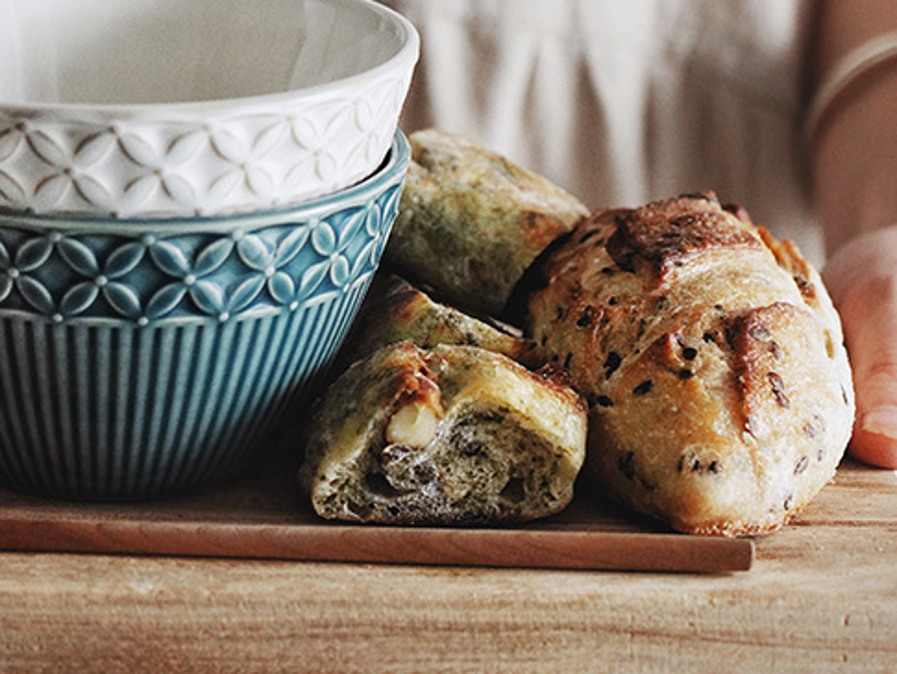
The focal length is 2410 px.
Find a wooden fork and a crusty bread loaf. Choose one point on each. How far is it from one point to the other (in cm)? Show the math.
Wooden fork: pixel (189, 534), depth ≈ 48.7 cm
Crusty bread loaf: pixel (696, 361), depth ≈ 49.4 cm
Gap in the image plane ≈ 10.9 cm
Depth gap = 49.4 - 48.7 = 0.7 cm
Distance = √(gap in the image plane² + depth gap²) = √(10.9² + 0.7²) = 10.9 cm
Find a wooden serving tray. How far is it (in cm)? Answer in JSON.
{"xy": [339, 611], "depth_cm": 47.4}
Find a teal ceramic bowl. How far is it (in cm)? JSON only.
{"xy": [104, 324], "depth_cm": 48.0}
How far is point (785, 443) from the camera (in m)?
0.490
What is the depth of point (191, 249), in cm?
47.5
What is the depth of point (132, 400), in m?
0.491
